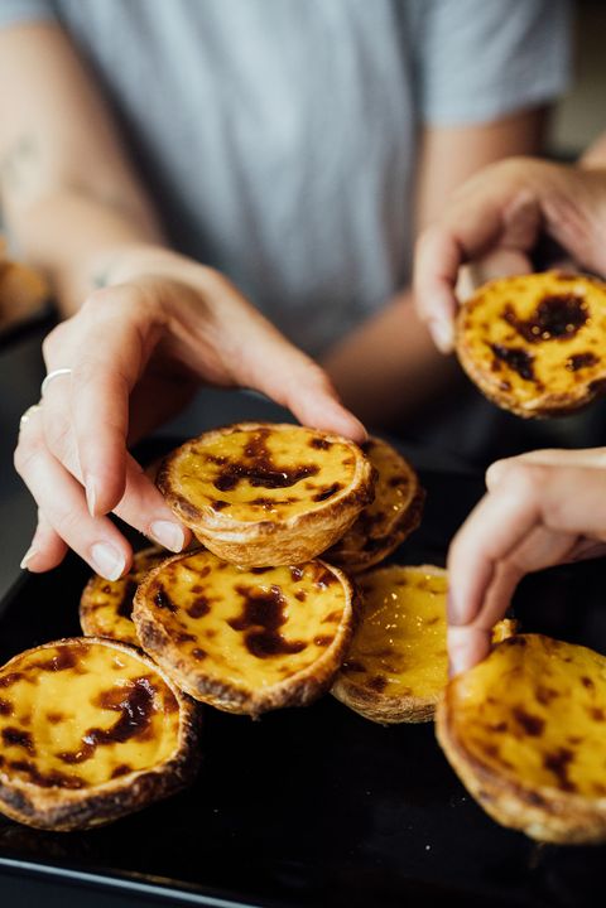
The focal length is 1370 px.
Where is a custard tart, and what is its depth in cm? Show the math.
Position in the image: (246, 628)
Edge pixels: (133, 616), (347, 641)
Apparent size = √((347 - 133)² + (641 - 616)²) = 215 px
Real size ≈ 7.3 cm
Distance = focal length × real size / apparent size = 1370 × 7.3 / 215 = 46.5 cm
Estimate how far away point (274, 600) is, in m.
0.48
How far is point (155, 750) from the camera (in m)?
0.45
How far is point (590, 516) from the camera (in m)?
0.42
